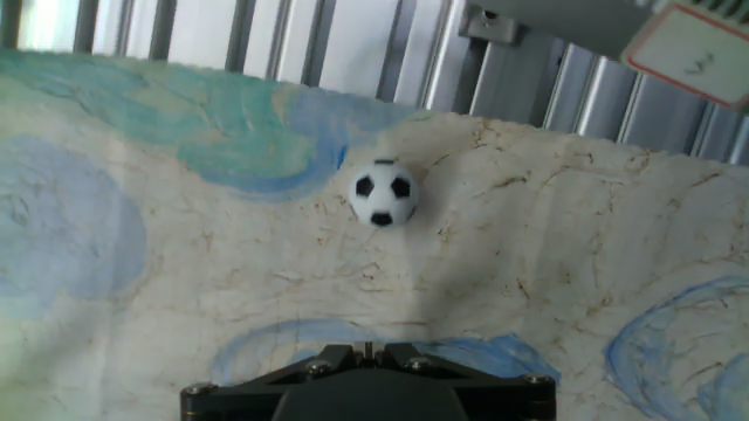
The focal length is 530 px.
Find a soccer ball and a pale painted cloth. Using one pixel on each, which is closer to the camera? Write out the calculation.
Soccer ball: at (383, 191), depth ≈ 25.1 cm
Pale painted cloth: at (193, 263), depth ≈ 28.9 cm
Compare the depths: 25.1 < 28.9
Closer: soccer ball
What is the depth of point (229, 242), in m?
0.286
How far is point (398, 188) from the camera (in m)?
0.251
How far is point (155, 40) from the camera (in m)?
0.272
